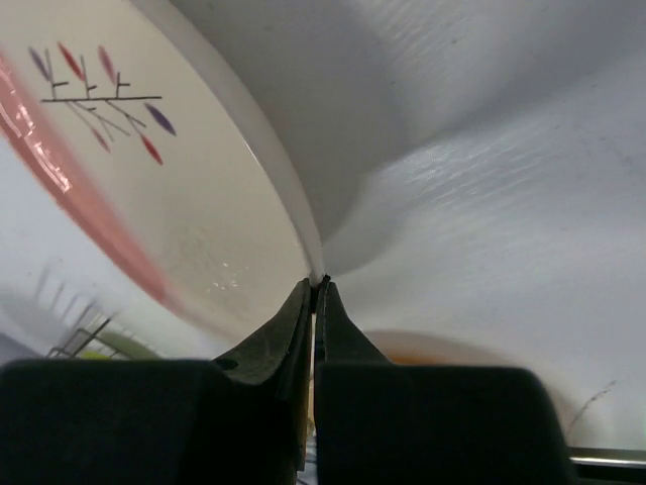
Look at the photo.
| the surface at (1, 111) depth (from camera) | 21 cm |
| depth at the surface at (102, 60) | 16 cm |
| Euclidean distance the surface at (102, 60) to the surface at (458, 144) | 14 cm |
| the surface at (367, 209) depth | 18 cm |
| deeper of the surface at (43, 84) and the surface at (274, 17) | the surface at (43, 84) |
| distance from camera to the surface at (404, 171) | 16 cm |
